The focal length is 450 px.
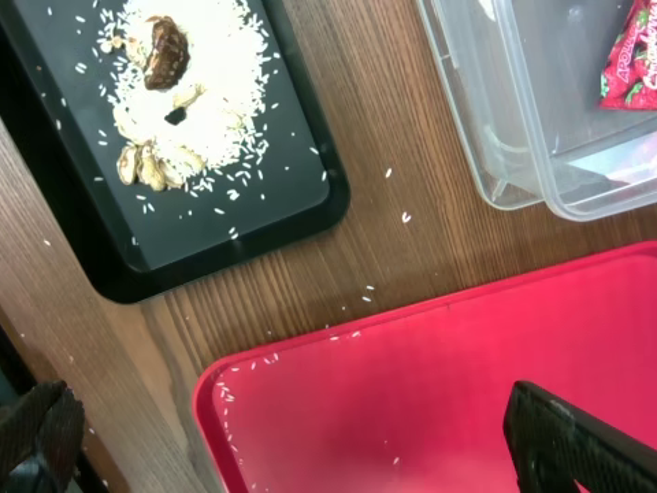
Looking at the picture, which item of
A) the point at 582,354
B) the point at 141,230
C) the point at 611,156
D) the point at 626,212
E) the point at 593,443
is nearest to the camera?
the point at 593,443

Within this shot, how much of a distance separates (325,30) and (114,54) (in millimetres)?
143

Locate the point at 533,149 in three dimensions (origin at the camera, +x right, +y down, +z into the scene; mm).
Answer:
(101, -48, 228)

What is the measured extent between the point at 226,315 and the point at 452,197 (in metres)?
0.20

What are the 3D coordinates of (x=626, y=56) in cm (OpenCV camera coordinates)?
(19.2, -12.3, 30.1)

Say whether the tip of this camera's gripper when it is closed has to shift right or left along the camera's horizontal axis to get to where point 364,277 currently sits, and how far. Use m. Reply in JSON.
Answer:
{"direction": "right", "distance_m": 0.036}

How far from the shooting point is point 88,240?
302 mm

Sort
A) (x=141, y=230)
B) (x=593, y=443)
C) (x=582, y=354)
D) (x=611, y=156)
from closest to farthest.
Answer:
(x=593, y=443) → (x=611, y=156) → (x=141, y=230) → (x=582, y=354)

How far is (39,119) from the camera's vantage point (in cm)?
29.0

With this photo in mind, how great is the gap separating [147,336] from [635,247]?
1.262ft

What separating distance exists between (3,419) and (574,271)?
0.38 m

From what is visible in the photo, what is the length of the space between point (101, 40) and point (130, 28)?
0.02 meters

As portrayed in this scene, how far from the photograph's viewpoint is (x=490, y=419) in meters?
0.39

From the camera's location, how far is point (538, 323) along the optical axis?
36.7 cm

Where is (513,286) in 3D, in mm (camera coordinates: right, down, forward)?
(143, 31, 357)

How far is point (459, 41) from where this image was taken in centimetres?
29.5

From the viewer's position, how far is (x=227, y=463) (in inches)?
14.99

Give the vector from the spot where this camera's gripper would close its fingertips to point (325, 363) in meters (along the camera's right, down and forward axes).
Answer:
(0.005, 0.062, 0.270)

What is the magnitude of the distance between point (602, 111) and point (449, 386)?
0.23 meters

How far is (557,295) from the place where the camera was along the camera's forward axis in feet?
1.19

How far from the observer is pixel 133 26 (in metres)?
0.28

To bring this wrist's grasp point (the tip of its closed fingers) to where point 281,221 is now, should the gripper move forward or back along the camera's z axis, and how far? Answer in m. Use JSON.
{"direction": "forward", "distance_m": 0.233}

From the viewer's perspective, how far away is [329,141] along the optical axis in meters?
0.31

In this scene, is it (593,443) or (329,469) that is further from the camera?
(329,469)

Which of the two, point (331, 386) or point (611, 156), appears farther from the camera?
point (331, 386)

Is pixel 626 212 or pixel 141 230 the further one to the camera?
pixel 626 212

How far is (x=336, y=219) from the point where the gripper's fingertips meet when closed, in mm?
212
